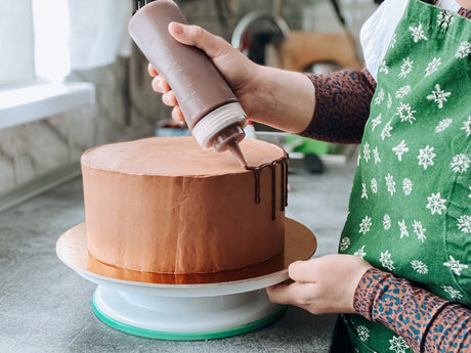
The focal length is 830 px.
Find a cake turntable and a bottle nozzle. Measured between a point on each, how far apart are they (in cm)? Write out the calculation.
Cake turntable: pixel (185, 292), depth ≈ 87.4 cm
Bottle nozzle: pixel (230, 141), depth ≈ 88.3 cm
Gap in the image plane ≈ 16.5 cm
Depth gap = 88.3 - 87.4 = 0.9 cm
Straight-line distance = sqrt(gap in the image plane^2 + depth gap^2) = sqrt(16.5^2 + 0.9^2) = 16.5 cm
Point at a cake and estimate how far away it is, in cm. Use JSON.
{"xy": [183, 205], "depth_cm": 87.5}
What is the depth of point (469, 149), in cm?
82.7
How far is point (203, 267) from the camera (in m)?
0.897
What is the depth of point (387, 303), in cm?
85.5
